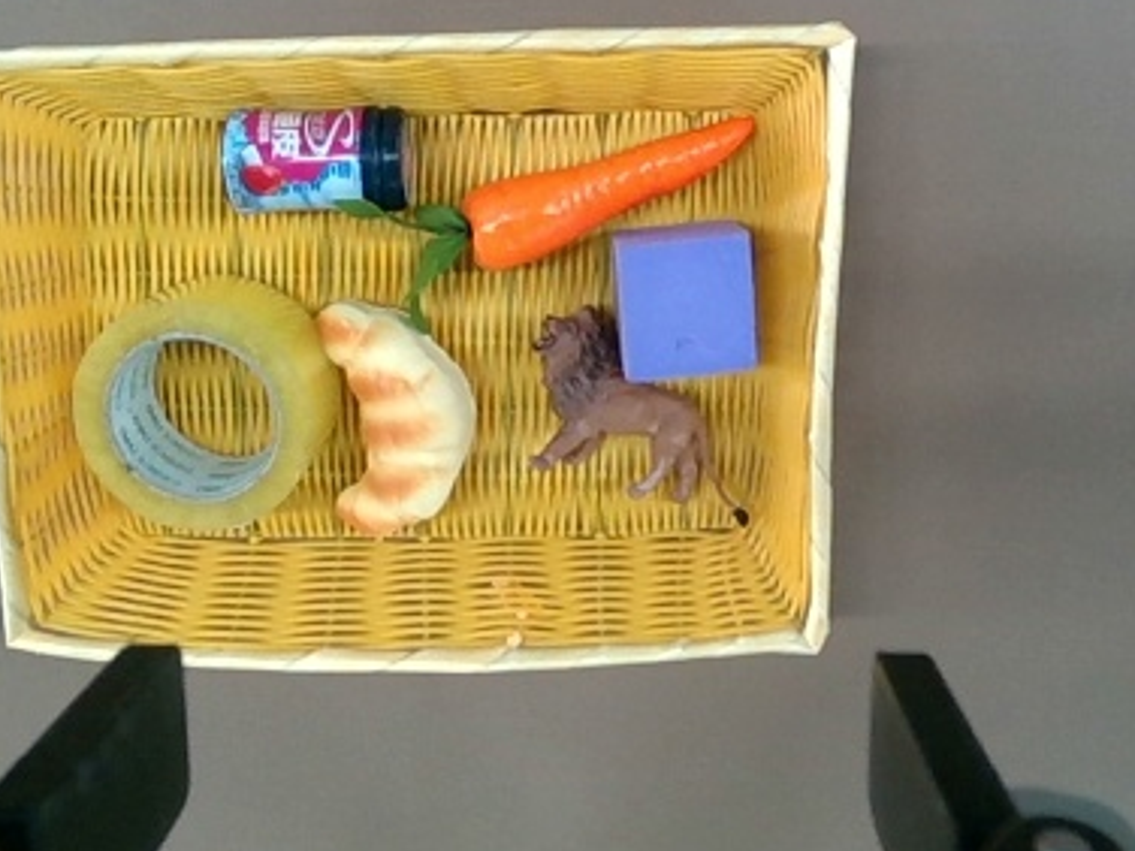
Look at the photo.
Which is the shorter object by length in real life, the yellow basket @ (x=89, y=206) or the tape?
The tape
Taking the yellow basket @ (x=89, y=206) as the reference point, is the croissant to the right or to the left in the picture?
Right
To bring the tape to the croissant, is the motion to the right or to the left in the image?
Right
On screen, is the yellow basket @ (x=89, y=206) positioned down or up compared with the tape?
Up
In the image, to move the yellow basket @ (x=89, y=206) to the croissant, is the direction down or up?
Down
